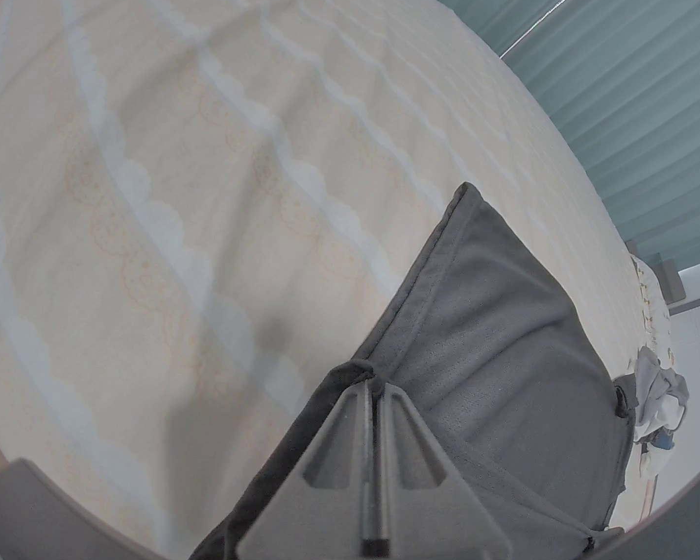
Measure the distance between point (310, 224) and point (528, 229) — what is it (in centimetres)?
24.7

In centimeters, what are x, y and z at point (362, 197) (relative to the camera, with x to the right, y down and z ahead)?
(0.7, -4.8, 14.5)

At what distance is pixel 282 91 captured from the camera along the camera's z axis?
14.0cm

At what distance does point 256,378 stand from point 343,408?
40 mm

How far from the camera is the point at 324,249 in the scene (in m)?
0.13

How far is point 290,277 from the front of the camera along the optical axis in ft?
0.38

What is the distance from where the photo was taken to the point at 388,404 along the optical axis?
78 mm

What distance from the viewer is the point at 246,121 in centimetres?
12.3

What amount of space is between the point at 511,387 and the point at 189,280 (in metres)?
0.20

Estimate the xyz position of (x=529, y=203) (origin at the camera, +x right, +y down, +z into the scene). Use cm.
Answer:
(22.3, -9.4, 26.4)

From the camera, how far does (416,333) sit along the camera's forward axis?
0.13m

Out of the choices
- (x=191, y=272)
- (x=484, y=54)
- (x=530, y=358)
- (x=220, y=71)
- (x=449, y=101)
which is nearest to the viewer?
(x=191, y=272)

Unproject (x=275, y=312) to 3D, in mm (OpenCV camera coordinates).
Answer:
(-32, 14, 108)

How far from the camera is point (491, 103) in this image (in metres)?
0.33

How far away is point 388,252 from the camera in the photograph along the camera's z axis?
143mm

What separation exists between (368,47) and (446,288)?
265 mm

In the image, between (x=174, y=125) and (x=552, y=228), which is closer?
(x=174, y=125)

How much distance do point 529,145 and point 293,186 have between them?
468 millimetres

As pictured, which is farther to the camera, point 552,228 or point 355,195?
point 552,228

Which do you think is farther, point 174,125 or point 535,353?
point 535,353

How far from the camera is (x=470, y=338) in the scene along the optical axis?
0.14 m

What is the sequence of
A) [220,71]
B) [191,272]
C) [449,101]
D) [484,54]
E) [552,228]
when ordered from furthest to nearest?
1. [484,54]
2. [552,228]
3. [449,101]
4. [220,71]
5. [191,272]

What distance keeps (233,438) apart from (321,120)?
177 mm
